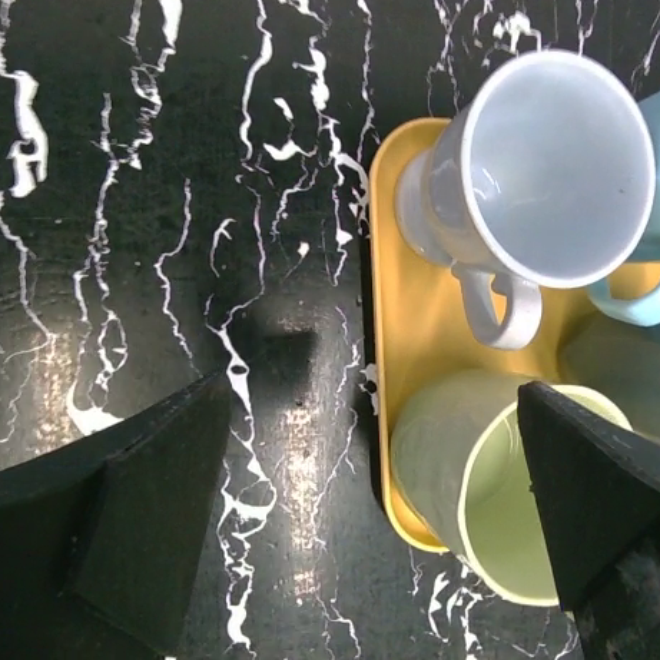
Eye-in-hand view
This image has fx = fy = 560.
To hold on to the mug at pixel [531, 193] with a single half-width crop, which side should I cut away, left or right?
left

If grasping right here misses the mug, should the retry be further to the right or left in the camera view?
right

